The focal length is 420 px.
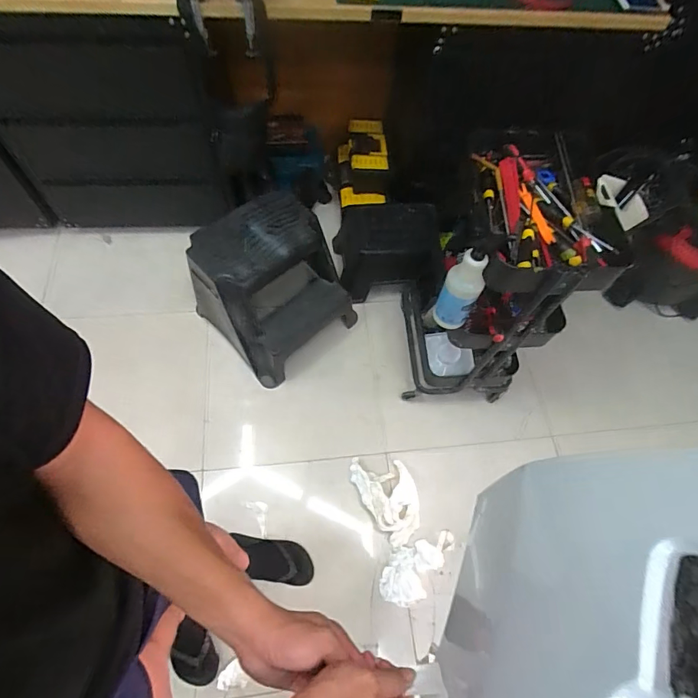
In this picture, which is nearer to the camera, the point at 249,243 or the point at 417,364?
the point at 249,243

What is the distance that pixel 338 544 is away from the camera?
1.35 metres

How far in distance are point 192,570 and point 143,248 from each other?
5.526ft

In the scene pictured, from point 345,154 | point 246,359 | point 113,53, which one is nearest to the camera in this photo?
point 113,53

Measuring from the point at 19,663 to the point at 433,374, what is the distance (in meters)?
1.29

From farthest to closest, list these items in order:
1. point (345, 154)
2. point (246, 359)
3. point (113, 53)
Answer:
point (345, 154) → point (246, 359) → point (113, 53)

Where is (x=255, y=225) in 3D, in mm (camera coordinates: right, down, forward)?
(-288, -381, 1311)

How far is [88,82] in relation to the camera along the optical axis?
124.7 centimetres

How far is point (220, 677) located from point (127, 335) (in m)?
1.21

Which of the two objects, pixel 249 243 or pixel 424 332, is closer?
pixel 249 243

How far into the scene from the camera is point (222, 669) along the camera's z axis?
1.15m

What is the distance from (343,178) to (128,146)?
832mm

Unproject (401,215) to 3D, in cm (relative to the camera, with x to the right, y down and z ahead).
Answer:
(20.3, -51.2, 163.2)

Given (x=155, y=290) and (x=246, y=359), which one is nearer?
(x=246, y=359)

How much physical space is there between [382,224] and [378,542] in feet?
3.76

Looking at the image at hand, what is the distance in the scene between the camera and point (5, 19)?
112.7 cm

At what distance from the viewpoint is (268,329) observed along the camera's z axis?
1412 mm

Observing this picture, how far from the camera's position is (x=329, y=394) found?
1587 mm

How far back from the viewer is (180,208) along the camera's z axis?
1.65 meters

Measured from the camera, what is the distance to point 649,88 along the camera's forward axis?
1318 millimetres

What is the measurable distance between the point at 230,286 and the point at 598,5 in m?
1.32

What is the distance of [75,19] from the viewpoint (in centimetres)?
115.4

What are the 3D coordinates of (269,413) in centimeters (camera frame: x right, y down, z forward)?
(-28.9, 23.3, 154.3)
